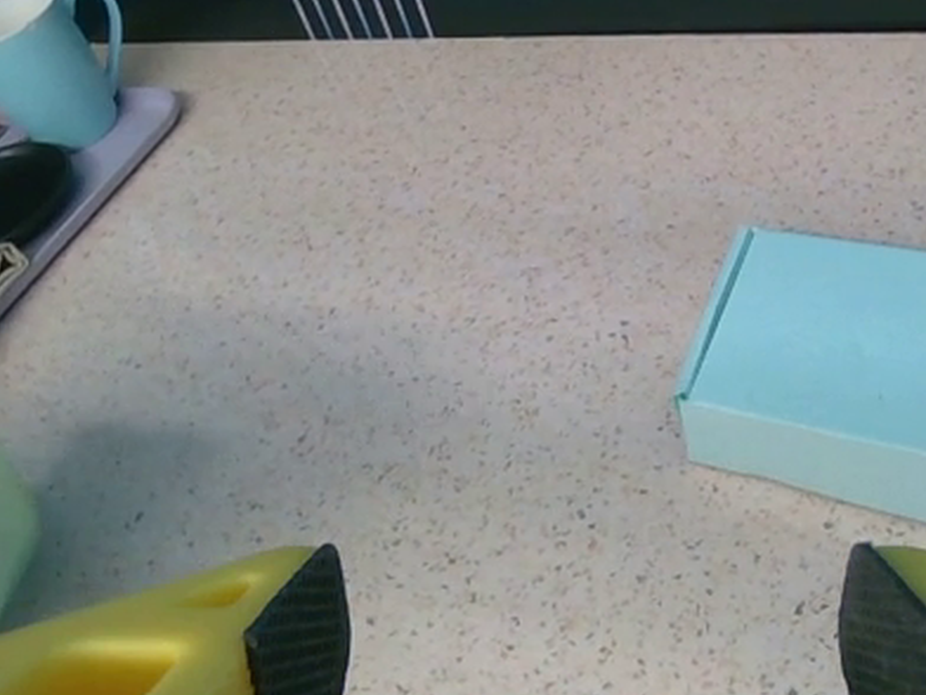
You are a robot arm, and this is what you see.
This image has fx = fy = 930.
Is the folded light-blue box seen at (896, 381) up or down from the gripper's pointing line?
down
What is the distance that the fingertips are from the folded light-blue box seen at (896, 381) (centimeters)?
about 29.4 cm
